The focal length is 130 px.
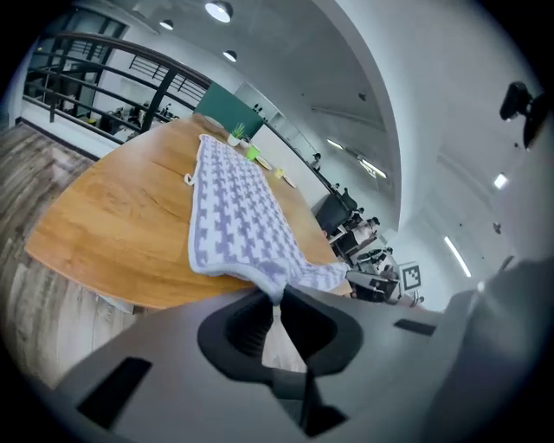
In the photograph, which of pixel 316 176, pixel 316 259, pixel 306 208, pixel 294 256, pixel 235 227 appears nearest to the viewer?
pixel 235 227

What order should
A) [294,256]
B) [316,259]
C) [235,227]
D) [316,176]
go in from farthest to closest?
[316,176] → [316,259] → [294,256] → [235,227]

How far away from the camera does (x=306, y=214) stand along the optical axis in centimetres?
87.9

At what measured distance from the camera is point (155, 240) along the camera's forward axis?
161mm

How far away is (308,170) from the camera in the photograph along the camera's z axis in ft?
3.856

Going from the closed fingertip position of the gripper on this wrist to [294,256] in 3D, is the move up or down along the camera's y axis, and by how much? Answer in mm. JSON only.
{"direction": "down", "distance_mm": 60}

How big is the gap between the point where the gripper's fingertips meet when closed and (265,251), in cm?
21.8

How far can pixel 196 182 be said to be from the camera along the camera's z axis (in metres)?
0.290

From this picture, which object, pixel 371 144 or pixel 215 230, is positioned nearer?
pixel 215 230

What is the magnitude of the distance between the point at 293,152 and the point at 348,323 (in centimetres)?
115.9

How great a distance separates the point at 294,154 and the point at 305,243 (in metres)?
0.817

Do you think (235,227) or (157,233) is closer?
(157,233)

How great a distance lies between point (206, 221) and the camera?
25.0 cm

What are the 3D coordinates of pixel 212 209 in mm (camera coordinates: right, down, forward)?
(-142, -26, 279)

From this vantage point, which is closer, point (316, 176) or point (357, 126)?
point (316, 176)

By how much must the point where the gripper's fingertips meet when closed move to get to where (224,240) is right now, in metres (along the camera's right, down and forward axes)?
(-0.112, -0.015, 0.145)

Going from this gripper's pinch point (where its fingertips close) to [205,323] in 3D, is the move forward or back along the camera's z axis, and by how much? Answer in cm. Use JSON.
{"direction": "back", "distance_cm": 5.8}

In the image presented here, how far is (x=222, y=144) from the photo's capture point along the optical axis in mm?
542

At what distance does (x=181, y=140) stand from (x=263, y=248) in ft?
1.503

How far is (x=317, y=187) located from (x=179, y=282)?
142.3cm

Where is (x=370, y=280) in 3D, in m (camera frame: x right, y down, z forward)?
(0.244, 0.152, 0.273)

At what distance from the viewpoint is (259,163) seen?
817 mm

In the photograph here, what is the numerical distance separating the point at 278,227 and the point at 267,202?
0.114 m

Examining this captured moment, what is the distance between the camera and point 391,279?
0.834 feet

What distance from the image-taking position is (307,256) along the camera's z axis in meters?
0.505

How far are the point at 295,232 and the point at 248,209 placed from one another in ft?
0.837

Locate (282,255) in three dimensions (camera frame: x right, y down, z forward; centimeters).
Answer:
(2.1, 9.8, 36.5)
